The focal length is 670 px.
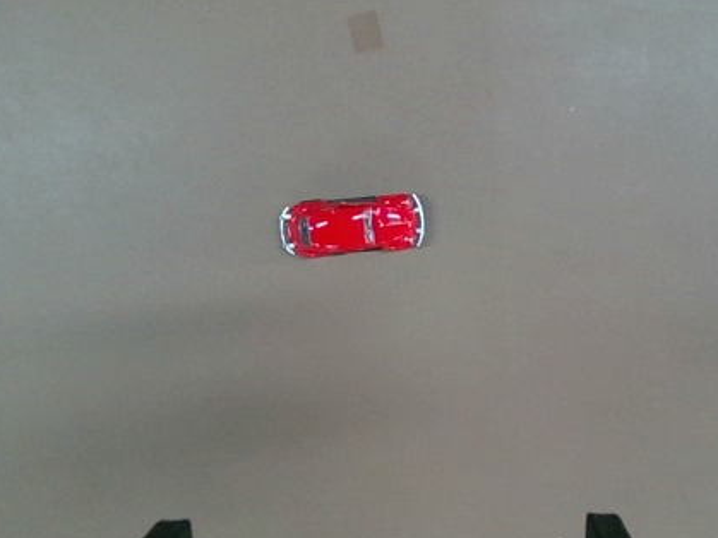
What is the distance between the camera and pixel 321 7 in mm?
532

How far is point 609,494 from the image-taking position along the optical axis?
57.6 cm

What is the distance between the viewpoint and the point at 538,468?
579mm

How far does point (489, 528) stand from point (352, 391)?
0.18 metres

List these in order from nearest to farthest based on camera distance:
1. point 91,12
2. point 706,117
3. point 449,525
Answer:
1. point 706,117
2. point 91,12
3. point 449,525

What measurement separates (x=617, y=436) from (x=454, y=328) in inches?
6.94

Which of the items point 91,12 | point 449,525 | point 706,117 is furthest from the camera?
point 449,525

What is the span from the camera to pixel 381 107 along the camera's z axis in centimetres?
54.0

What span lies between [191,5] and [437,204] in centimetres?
25.0

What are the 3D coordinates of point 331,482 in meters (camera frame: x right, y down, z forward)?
(-0.023, 0.192, 0.602)

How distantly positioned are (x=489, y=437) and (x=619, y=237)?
209mm

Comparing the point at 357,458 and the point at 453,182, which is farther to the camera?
the point at 357,458

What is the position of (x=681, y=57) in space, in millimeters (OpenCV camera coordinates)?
(257, -170, 505)

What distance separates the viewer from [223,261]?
57.7cm

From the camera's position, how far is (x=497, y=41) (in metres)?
0.52

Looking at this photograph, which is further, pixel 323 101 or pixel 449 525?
pixel 449 525

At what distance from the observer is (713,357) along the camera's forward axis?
1.783ft

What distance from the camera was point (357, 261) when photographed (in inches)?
22.24

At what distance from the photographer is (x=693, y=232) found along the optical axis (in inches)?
20.76

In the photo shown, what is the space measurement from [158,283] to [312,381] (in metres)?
0.15

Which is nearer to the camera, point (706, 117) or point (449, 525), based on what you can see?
point (706, 117)

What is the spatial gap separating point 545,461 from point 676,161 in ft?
0.93

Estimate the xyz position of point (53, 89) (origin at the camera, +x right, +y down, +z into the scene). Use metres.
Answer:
(-0.244, -0.144, 0.567)
